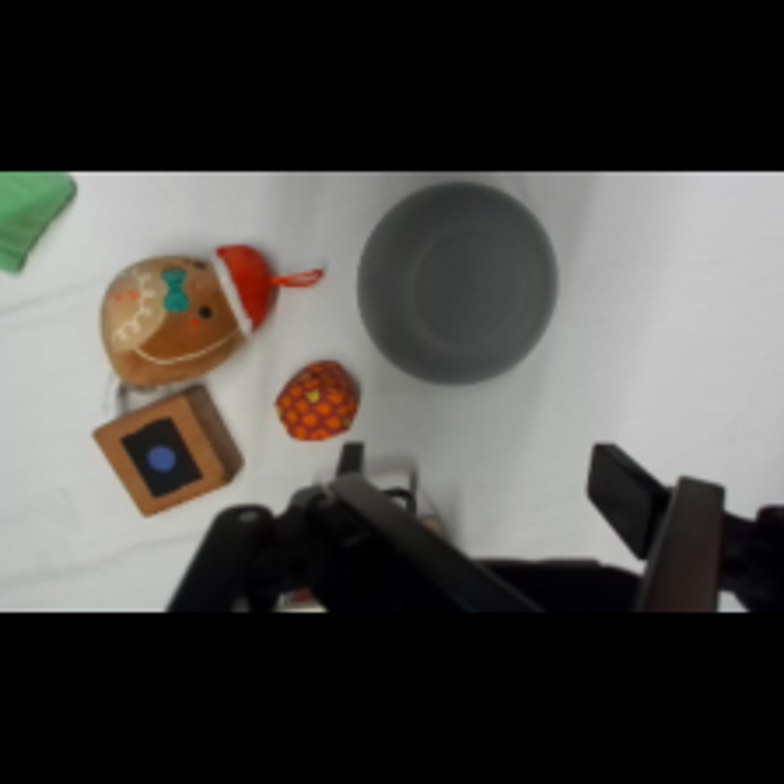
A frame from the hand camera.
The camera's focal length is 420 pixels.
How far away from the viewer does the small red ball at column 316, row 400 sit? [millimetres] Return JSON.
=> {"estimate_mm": 344}
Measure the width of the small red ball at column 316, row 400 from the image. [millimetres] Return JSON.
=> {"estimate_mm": 67}
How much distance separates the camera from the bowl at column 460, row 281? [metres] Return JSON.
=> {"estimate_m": 0.320}
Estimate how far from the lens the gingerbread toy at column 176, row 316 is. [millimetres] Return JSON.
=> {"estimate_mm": 299}
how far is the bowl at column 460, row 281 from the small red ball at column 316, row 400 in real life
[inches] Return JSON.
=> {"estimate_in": 5.8}
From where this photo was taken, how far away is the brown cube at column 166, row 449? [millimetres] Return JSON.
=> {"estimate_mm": 362}
